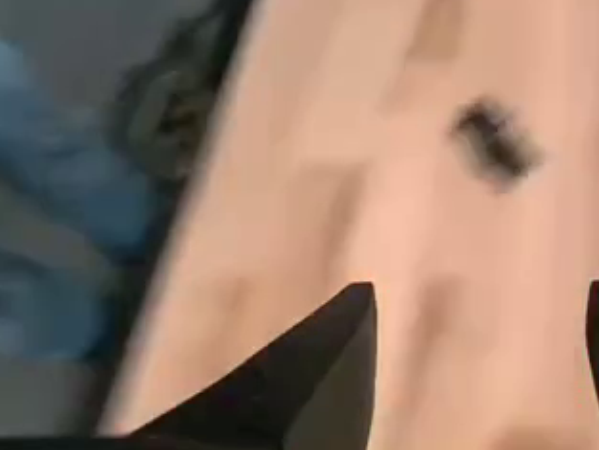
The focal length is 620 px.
[INFO] depth difference (the spot at pixel (25,238) farther than the spot at pixel (584,198)): 42 inches
[INFO] closest to lens, the spot at pixel (379,307) or the spot at pixel (131,43): the spot at pixel (379,307)
[INFO] closer to viewer the spot at pixel (443,316) vs the spot at pixel (257,441): the spot at pixel (257,441)
[INFO] the spot at pixel (420,380) depth from viewpoint: 11 inches
[INFO] Euclidean distance the spot at pixel (443,316) to the spot at pixel (257,441): 10 inches
